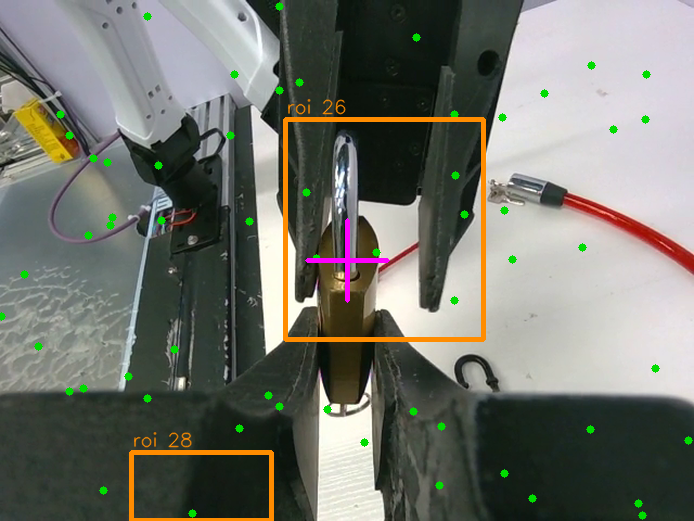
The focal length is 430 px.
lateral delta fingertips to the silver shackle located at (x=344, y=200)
1 mm to the left, approximately.
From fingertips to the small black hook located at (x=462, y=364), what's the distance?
About 263 mm straight-line.
